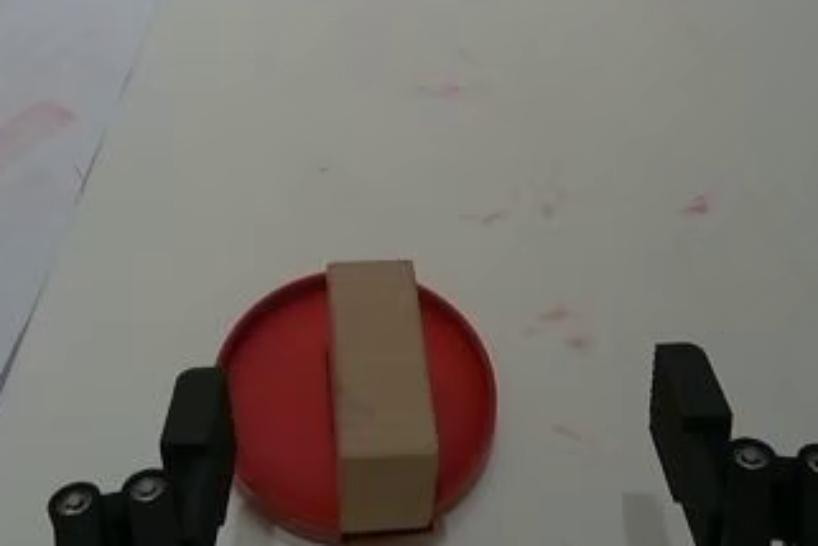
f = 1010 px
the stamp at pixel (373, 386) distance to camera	0.197 metres.
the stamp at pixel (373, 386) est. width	0.019 metres.
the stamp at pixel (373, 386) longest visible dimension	0.056 metres.
